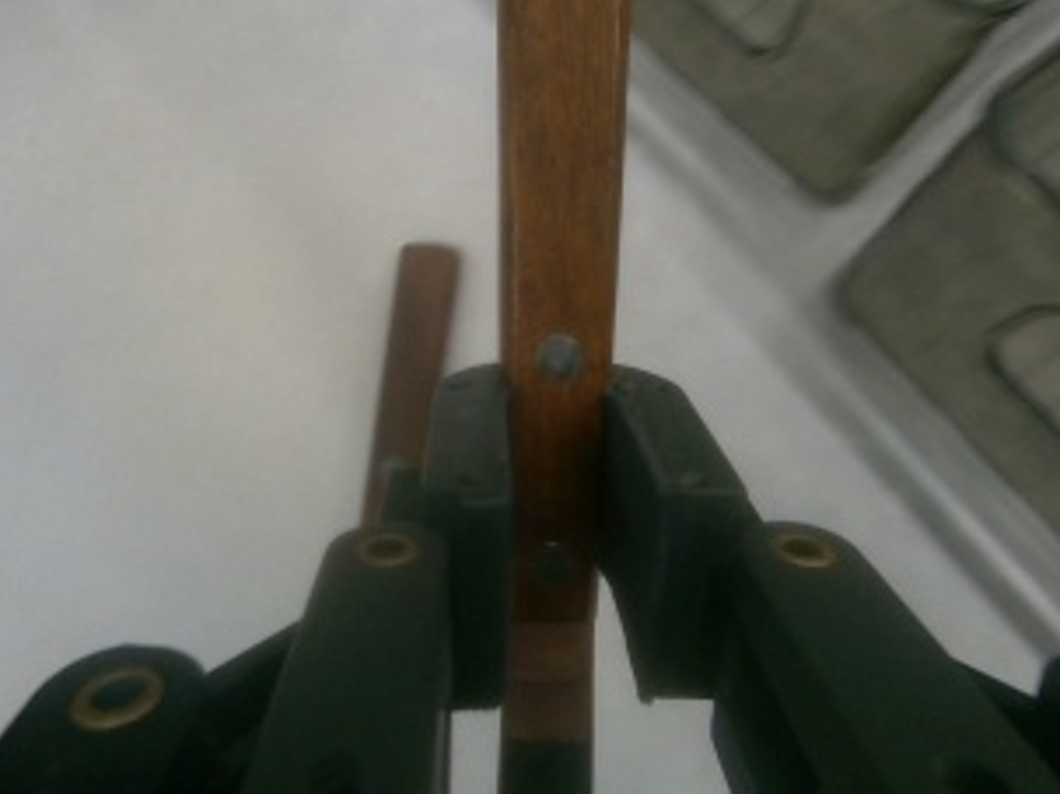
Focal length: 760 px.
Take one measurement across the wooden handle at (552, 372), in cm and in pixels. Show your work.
Real span: about 1.2 cm
Edges: (505, 372), (606, 372)
Span in pixels = 606 - 505 = 101 px
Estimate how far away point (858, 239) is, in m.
0.21
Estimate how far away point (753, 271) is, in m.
0.21
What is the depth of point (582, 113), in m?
0.08
